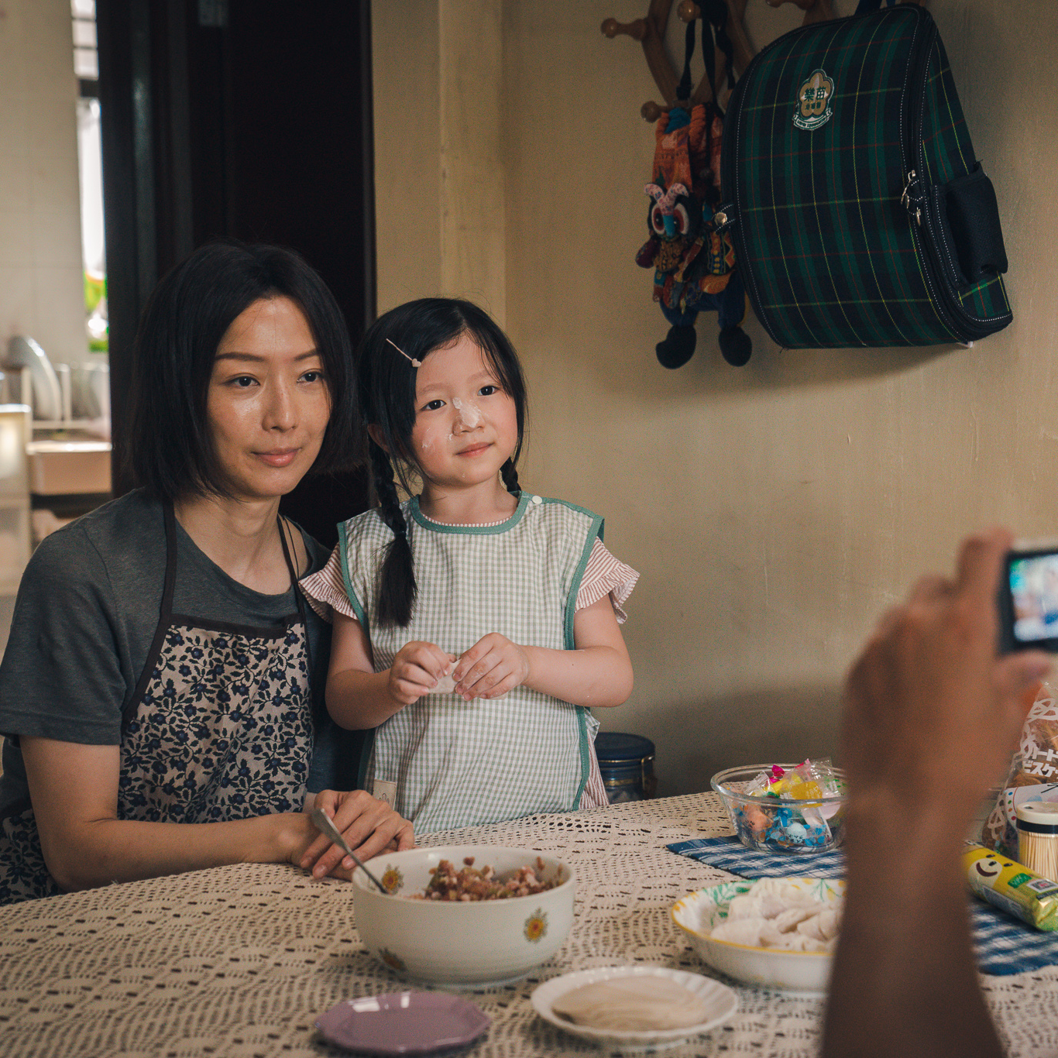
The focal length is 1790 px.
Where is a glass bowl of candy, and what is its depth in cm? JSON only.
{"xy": [784, 805], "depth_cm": 181.5}
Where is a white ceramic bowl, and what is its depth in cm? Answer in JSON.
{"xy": [462, 925], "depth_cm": 142.0}
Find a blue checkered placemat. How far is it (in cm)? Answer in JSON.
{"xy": [989, 923], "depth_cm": 161.2}
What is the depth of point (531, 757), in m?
2.140
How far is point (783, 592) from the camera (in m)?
2.679
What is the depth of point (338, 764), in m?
2.190
